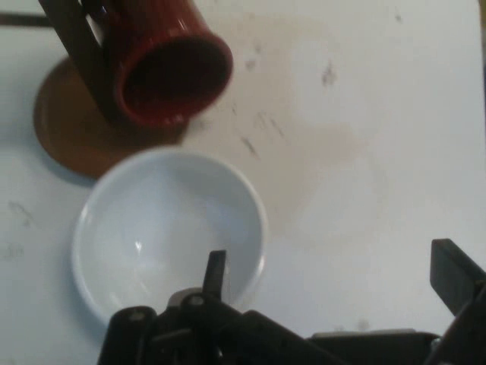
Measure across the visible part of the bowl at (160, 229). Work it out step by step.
Real size ≈ 14.6 cm
Edges: (72, 248), (264, 214)
Size in the image = √((264 − 72)² + (248 − 214)²) = 195 px
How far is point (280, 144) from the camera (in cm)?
44.5
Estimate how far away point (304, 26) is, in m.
0.494
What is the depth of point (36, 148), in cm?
44.2
